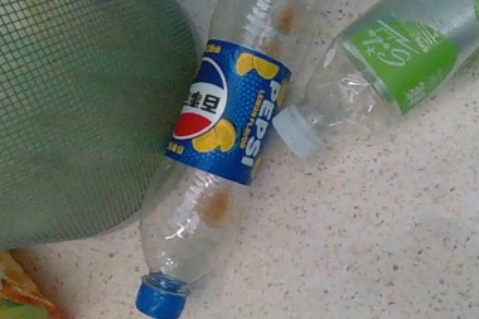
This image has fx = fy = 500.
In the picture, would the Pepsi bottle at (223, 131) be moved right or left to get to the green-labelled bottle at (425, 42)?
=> right
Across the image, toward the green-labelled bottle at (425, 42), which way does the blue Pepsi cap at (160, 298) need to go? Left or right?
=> right
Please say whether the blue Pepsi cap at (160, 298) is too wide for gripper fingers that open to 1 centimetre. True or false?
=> true
